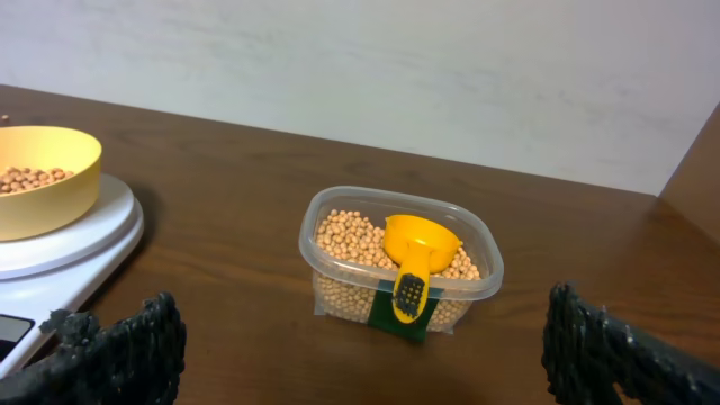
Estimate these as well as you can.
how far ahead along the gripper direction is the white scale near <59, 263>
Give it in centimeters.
14.6cm.
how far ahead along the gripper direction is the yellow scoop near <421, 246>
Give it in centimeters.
19.5cm.
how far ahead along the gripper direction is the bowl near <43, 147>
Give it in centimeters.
23.6cm.
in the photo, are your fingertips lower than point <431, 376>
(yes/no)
No.
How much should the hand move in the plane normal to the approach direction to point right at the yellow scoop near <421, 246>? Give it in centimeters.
Move 5.4cm right and 9.4cm down.
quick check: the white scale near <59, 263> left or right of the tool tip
My answer: left.
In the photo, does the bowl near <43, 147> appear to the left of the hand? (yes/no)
yes
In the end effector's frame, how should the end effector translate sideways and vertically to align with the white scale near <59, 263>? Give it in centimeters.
Move 21.7cm left and 7.9cm down.
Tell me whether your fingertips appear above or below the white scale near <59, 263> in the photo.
In the photo, the fingertips are below the white scale near <59, 263>.
